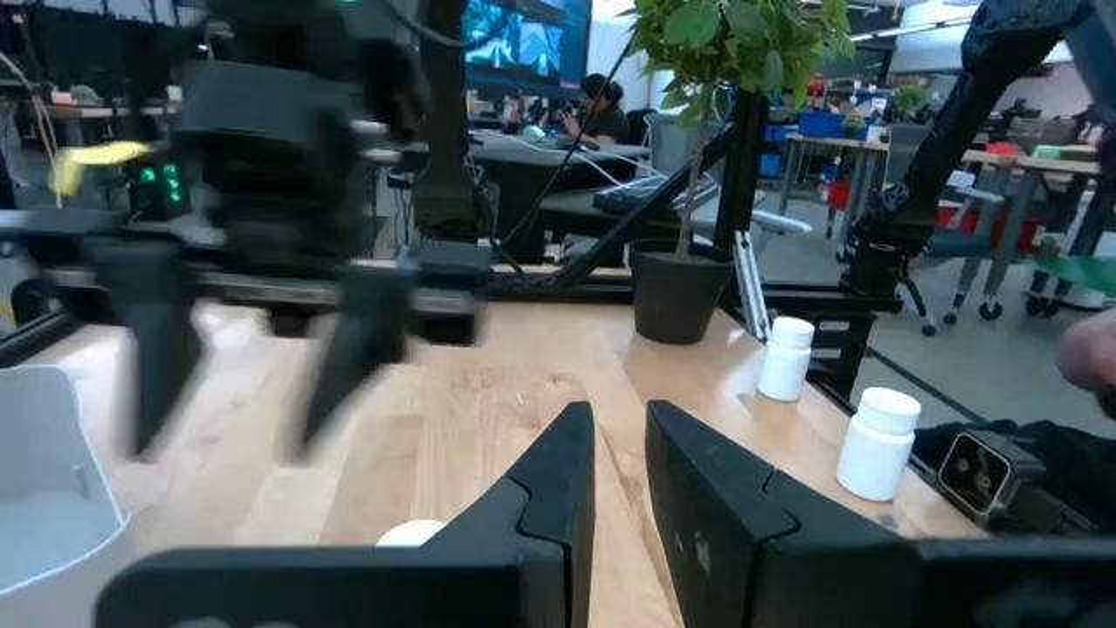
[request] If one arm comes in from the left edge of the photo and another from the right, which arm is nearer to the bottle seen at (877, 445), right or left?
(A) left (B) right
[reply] B
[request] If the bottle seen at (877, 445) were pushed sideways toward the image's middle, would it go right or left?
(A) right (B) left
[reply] B
